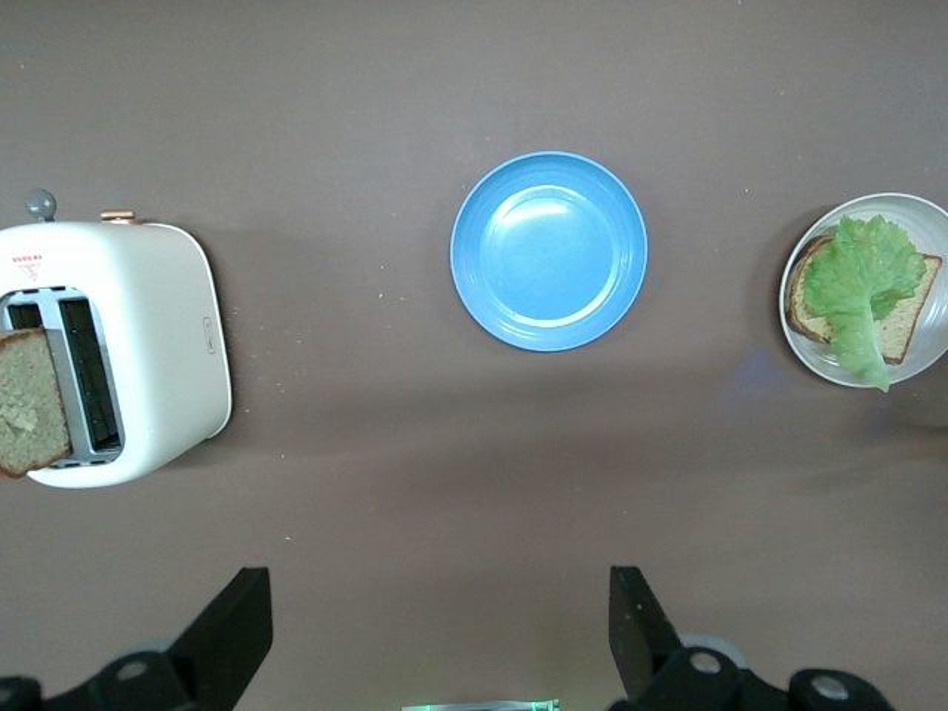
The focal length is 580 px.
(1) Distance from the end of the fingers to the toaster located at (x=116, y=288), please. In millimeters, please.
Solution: 421 millimeters.
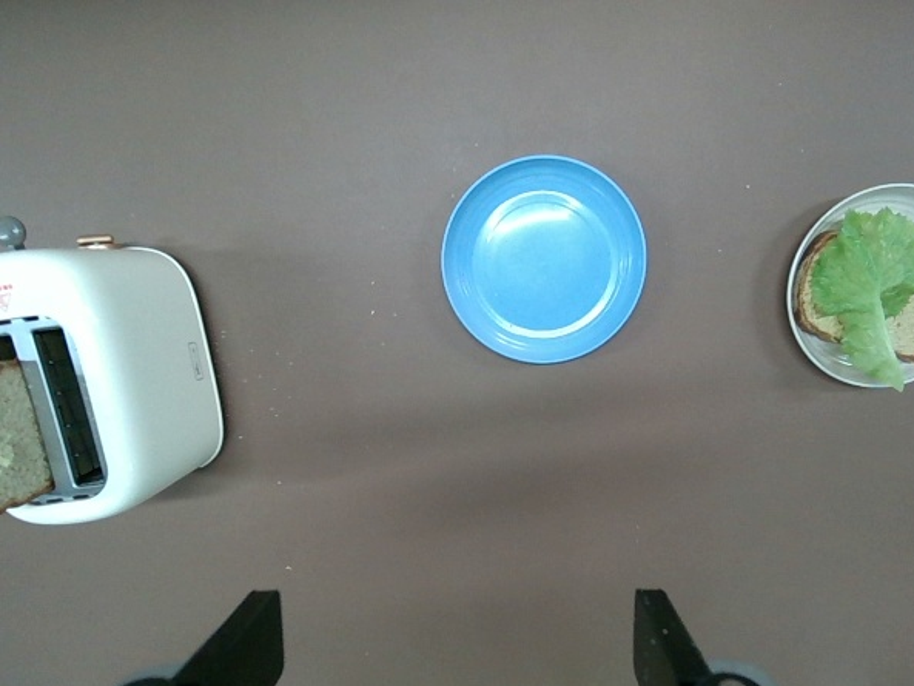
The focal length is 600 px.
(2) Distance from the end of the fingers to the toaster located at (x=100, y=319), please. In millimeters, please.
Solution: 436 millimeters.
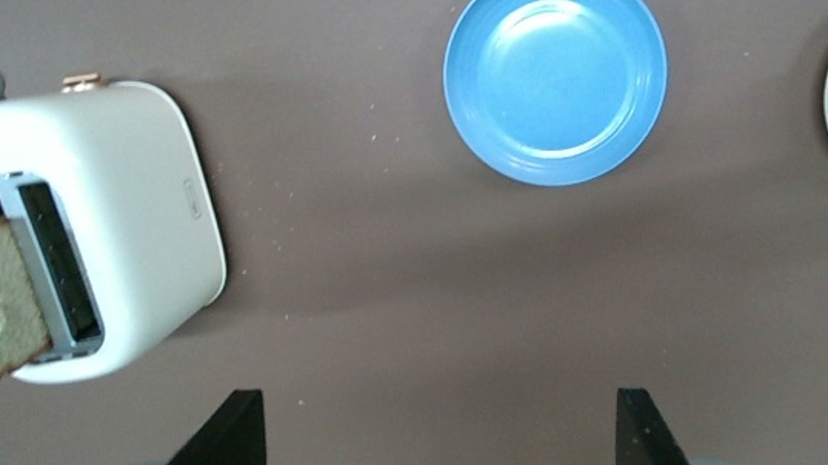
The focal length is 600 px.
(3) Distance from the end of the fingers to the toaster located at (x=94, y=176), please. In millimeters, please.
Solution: 395 millimeters.
